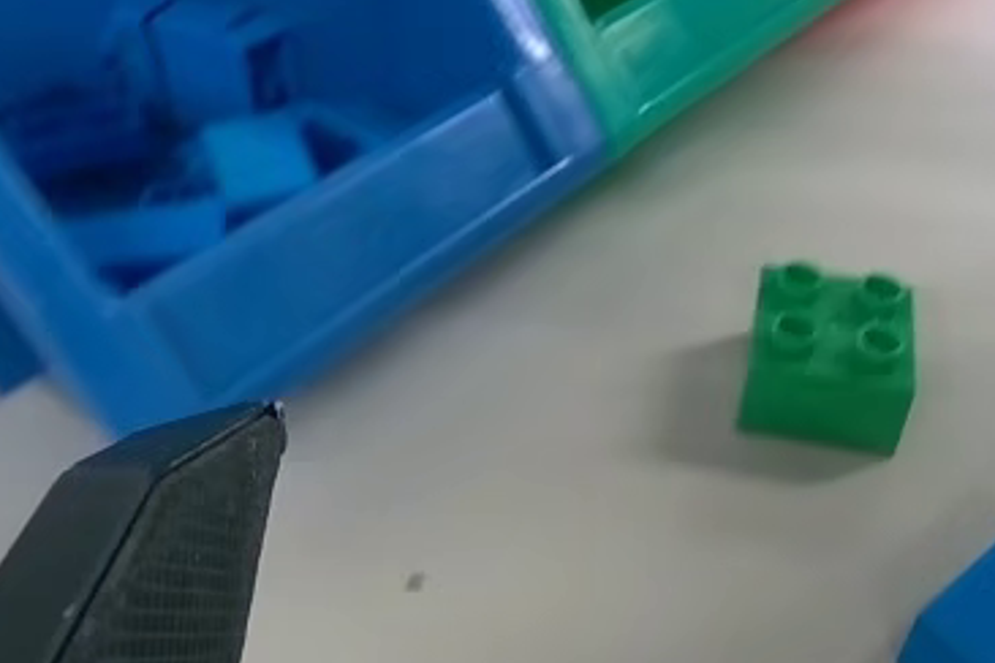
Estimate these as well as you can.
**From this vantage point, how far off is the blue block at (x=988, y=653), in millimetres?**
167 millimetres.

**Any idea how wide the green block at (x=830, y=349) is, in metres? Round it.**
0.03 metres.

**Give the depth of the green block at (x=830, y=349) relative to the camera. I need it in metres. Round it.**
0.22 metres.

